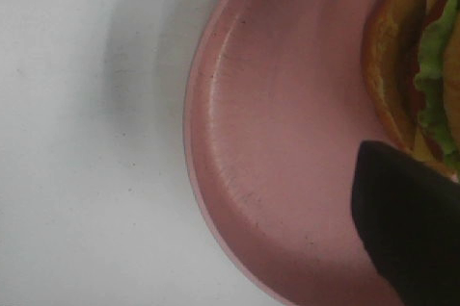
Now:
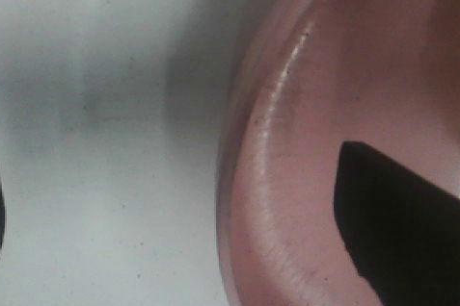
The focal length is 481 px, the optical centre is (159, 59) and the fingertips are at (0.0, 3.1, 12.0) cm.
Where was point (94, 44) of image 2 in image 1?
[115, 20]
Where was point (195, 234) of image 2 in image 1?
[171, 158]
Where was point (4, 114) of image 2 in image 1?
[56, 61]
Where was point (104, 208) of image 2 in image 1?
[111, 134]
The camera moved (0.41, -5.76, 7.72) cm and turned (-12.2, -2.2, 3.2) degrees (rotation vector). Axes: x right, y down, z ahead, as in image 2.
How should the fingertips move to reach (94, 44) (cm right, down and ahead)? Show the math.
Same point in image 1: (115, 20)
Lens distortion: small
Without the rotation = (115, 20) rotated by (12.2, 2.2, -3.2) degrees = (127, -84)
Shift in y = -84 - 44 = -128 px
Pixels from centre = -84 - 59 = -143 px
Depth = (focal length · move down - pixels from centre · move ahead) / shift = (481 · (-5.76) - (-143) · 7.72) / (-128) = (-2770.56 - (-1103.96)) / (-128) = -1666.6 / (-128) = 13.0 cm
Right of the camera = (x - centre x) · depth / focal length = (94 - 159) · 13.0 / 481 = -1.8 cm
Down from the camera = (y - centre y) · depth / focal length = (44 - 59) · 13.0 / 481 = -0.4 cm
From the fingertips = (right, down, depth) - fingertips = (-1.8, -0.4, 13.0) - (0.0, 3.1, 12.0) = (-1.8, -3.5, 1.0) cm
Between the fingers? no
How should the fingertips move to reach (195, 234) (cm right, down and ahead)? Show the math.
Same point in image 1: (171, 158)
Lens distortion: small
Without the rotation = (171, 158) rotated by (12.2, 2.2, -3.2) degrees = (192, 53)
Shift in y = 53 - 234 = -181 px
Pixels from centre = 53 - 59 = -6 px
Depth = (focal length · move down - pixels from centre · move ahead) / shift = (481 · (-5.76) - (-6) · 7.72) / (-181) = (-2770.56 - (-46.32)) / (-181) = -2724.24 / (-181) = 15.1 cm
Right of the camera = (x - centre x) · depth / focal length = (195 - 159) · 15.1 / 481 = 1.1 cm
Down from the camera = (y - centre y) · depth / focal length = (234 - 59) · 15.1 / 481 = 5.5 cm
From the fingertips = (right, down, depth) - fingertips = (1.1, 5.5, 15.1) - (0.0, 3.1, 12.0) = (1.1, 2.4, 3.1) cm
Between the fingers? no
